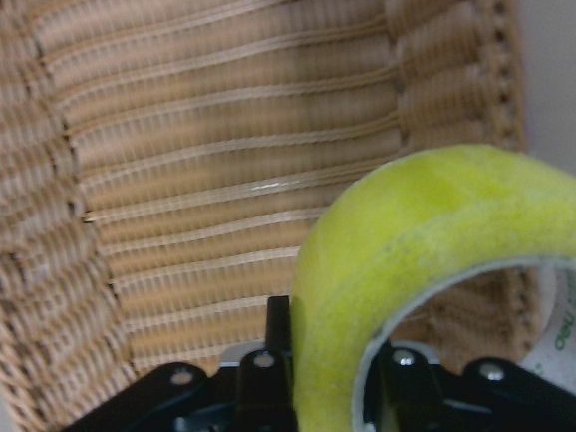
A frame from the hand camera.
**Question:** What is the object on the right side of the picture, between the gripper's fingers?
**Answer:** A roll of yellow-green tape

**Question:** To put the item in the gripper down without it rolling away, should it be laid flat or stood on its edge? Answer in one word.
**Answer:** Flat

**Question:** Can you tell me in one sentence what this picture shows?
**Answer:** A black gripper is holding a roll of yellow-green tape above a woven tan basket on a pale surface.

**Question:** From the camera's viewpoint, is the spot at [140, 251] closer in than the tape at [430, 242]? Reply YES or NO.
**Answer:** NO

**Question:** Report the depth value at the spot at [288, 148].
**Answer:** I'd estimate 24.9 cm.

